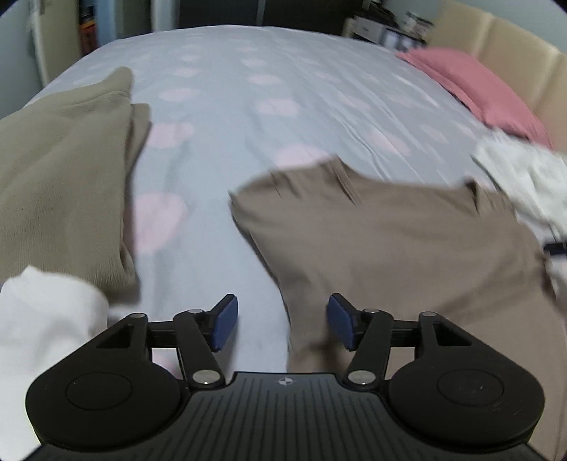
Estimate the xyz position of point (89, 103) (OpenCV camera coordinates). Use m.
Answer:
(-0.233, -0.159, 0.219)

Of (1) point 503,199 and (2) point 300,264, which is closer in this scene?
(2) point 300,264

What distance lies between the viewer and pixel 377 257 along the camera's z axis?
0.700ft

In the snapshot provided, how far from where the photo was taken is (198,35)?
2.588ft

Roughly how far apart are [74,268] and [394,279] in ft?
0.78

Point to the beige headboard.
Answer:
(513, 46)

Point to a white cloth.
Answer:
[42,319]

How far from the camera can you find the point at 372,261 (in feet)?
0.68

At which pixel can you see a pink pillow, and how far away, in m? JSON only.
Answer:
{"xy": [475, 84], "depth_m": 0.714}

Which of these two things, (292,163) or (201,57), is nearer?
(292,163)

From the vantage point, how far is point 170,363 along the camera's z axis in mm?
149

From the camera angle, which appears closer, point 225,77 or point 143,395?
point 143,395

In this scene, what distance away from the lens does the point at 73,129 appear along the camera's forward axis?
19.2 centimetres

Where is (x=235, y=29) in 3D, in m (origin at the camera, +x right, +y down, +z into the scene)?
(-0.230, -0.931, 0.906)

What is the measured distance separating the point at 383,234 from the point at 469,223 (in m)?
0.15

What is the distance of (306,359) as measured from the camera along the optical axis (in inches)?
6.45

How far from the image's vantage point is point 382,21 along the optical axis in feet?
4.69

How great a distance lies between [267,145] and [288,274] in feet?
0.63

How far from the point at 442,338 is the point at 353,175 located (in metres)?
0.23

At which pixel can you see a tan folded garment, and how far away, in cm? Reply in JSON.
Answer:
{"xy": [389, 241], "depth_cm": 23.4}

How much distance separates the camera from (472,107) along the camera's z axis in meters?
0.71
